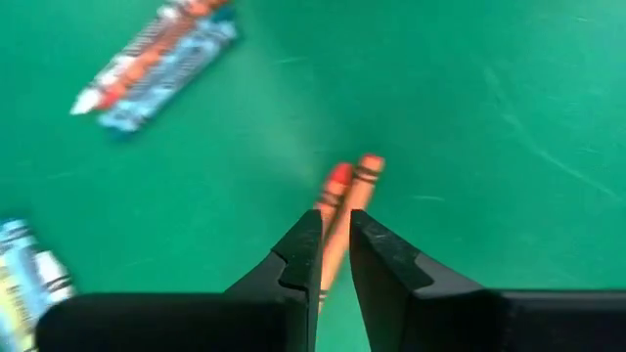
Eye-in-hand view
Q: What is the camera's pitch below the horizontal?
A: about 80°
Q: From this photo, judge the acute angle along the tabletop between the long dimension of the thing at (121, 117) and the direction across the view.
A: about 38°
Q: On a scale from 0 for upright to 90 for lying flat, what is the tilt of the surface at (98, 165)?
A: about 90°
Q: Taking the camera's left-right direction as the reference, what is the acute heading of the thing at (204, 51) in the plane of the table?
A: about 38°
